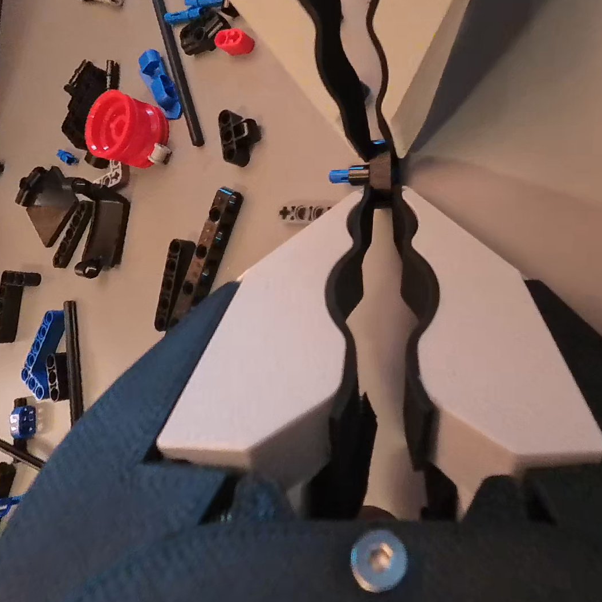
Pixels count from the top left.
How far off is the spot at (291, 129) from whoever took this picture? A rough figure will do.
18 centimeters
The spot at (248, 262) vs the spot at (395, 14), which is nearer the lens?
the spot at (395, 14)
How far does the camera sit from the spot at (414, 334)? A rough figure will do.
8 centimeters
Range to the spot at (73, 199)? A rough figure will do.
26 centimeters
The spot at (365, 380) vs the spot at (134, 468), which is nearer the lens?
the spot at (134, 468)
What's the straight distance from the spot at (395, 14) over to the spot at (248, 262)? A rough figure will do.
11 centimeters
